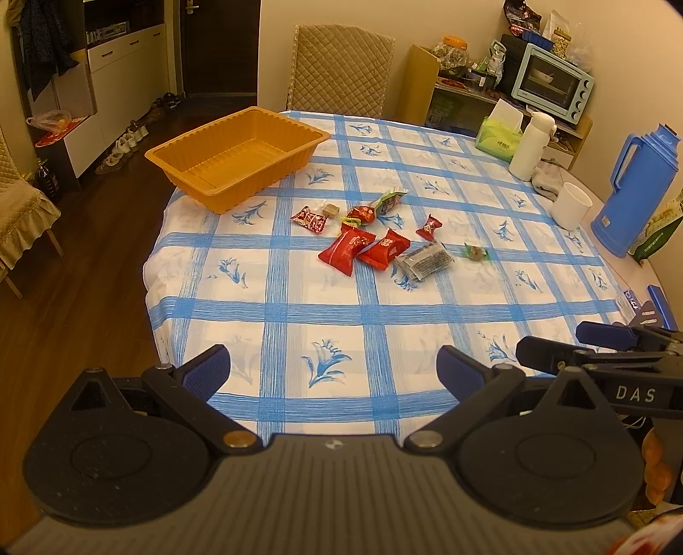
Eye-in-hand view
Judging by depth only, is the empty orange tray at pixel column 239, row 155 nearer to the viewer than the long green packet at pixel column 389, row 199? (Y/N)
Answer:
N.
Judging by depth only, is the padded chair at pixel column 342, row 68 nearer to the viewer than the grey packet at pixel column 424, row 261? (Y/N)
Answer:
N.
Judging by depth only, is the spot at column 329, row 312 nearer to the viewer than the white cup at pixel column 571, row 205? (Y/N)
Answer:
Y.
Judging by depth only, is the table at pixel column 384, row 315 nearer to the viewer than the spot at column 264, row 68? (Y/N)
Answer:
Y.
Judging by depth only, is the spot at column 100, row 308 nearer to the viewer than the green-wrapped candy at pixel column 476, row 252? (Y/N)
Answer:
N.
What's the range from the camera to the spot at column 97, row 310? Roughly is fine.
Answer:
44 in.
